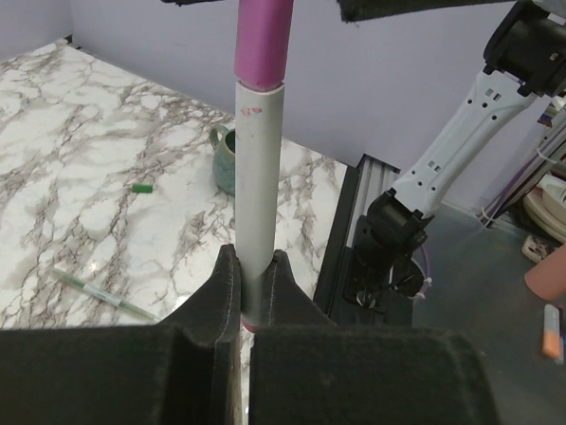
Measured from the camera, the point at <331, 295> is 0.562 metres away.
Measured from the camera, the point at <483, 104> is 0.438 metres away.
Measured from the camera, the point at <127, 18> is 0.808 metres away.
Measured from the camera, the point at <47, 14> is 0.777 metres away.
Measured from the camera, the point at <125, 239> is 0.518 metres away.
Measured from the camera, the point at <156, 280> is 0.490 metres away.
